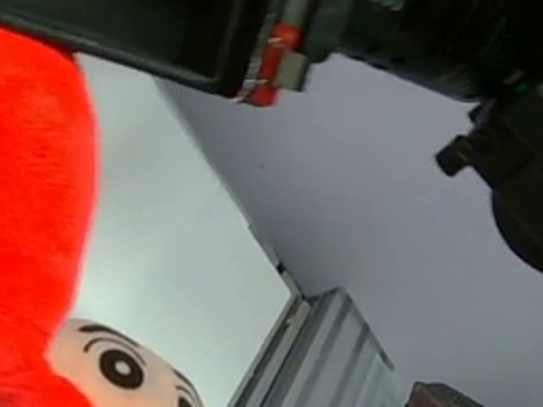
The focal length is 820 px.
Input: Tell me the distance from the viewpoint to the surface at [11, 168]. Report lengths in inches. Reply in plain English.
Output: The z-distance from the camera to the surface at [11, 168] is 6.4 in.
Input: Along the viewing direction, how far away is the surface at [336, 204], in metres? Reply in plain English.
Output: From the viewpoint of this photo, the surface at [336, 204] is 0.651 m away.
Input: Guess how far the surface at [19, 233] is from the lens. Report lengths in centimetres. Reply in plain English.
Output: The camera is separated from the surface at [19, 233] by 16.0 cm.
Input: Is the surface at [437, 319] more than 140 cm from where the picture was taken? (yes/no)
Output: No
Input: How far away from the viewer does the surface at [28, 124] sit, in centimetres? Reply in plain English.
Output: Looking through the camera, the surface at [28, 124] is about 16.4 cm away.
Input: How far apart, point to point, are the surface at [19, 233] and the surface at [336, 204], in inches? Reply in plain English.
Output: The 3D distance between the surface at [19, 233] and the surface at [336, 204] comes to 19.7 in.
